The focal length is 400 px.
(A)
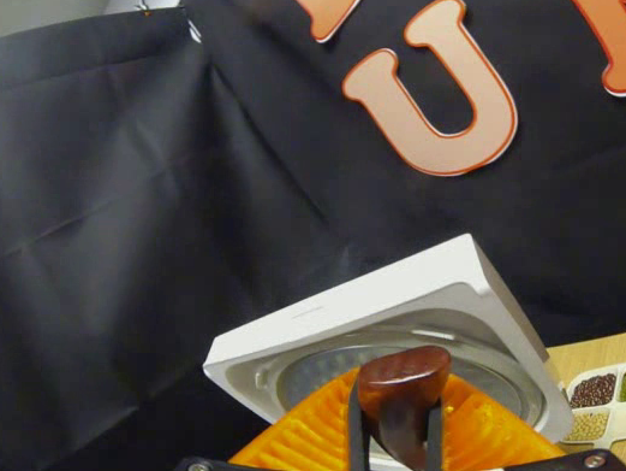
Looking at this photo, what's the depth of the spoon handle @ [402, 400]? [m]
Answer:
0.108
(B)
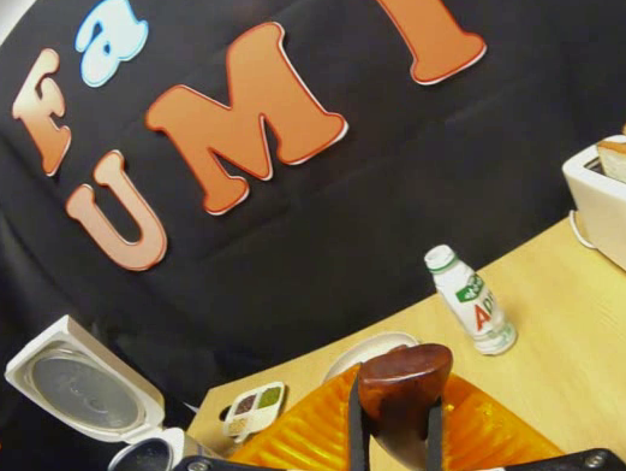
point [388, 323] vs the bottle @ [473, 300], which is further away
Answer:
point [388, 323]
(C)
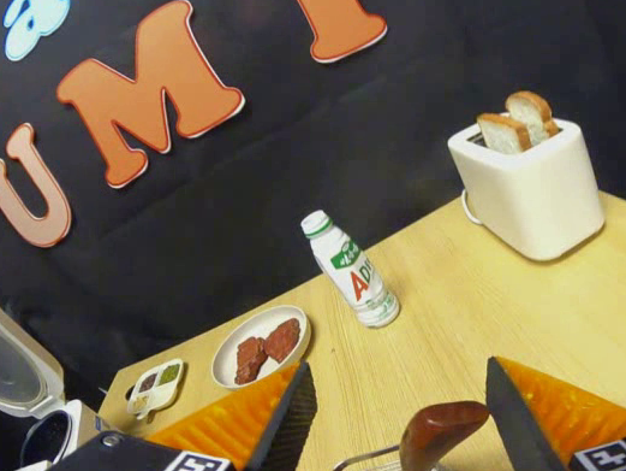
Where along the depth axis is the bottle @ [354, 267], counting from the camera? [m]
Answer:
0.486
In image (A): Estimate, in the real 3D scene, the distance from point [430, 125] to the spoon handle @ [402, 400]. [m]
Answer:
0.640
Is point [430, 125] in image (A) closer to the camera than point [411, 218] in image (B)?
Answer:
yes
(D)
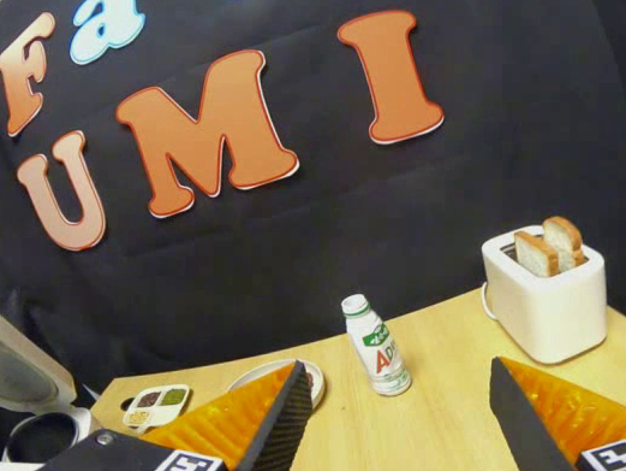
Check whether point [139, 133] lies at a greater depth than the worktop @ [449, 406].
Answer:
yes
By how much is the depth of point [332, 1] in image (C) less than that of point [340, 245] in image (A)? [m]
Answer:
0.310
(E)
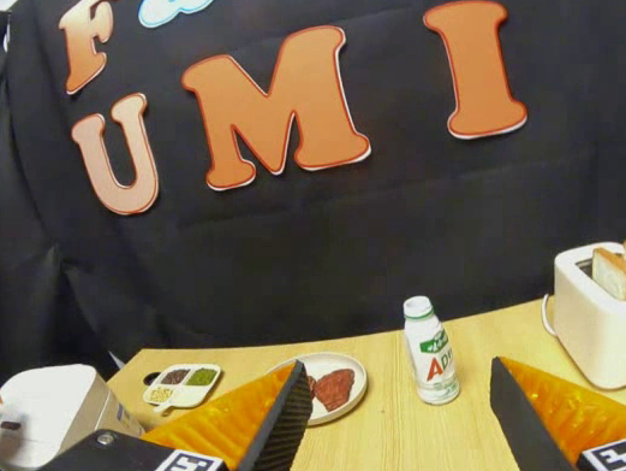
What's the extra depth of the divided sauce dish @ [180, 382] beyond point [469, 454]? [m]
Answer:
0.358
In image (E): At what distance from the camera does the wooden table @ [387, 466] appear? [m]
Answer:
0.413
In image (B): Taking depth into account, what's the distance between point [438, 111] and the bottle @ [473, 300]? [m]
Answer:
0.434
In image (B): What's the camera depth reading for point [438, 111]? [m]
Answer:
0.676
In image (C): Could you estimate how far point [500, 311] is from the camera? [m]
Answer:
0.412
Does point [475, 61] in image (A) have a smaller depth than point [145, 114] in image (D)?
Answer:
yes
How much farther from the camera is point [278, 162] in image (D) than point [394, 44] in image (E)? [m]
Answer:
0.140
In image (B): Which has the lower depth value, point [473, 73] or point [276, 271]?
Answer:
point [473, 73]
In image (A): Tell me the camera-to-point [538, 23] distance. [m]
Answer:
0.414
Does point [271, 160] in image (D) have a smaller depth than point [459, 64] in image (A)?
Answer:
no
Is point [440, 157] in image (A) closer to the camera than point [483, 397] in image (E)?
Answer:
no
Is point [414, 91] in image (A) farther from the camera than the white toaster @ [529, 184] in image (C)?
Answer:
yes
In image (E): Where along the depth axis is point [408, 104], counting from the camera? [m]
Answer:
0.694
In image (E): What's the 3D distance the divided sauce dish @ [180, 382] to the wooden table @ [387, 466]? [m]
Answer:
0.497
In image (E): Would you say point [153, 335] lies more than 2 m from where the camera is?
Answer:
no
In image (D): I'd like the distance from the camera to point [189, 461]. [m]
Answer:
0.079
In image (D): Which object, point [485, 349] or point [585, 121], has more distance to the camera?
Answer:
point [585, 121]
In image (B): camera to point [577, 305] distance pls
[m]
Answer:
0.441
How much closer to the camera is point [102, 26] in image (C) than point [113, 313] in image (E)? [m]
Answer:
0.480
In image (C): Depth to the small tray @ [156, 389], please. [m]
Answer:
0.685
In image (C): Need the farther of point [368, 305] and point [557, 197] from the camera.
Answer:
point [368, 305]
